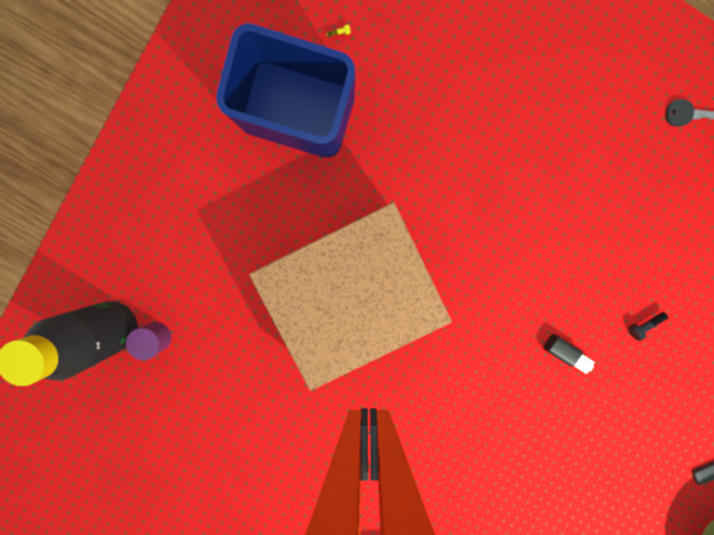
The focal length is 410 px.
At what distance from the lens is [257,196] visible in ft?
1.178

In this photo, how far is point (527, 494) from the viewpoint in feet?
1.269

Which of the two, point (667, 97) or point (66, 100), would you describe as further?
point (66, 100)

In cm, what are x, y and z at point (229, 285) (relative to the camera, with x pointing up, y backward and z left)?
(-1.6, -36.6, 11.3)

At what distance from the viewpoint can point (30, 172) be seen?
1.006 metres

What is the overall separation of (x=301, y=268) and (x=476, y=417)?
214 mm

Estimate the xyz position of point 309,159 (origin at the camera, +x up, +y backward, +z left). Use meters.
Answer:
(0.093, -0.357, 0.041)

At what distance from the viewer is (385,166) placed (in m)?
0.358

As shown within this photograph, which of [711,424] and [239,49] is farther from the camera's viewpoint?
[711,424]

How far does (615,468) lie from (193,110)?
49.8 centimetres

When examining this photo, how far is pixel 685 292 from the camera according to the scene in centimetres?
37.0

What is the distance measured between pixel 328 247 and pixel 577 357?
237 mm

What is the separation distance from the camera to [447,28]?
348 millimetres

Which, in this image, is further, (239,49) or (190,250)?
(190,250)

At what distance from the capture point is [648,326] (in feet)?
1.186

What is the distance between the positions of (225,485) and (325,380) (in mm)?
160

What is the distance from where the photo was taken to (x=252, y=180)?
1.174ft
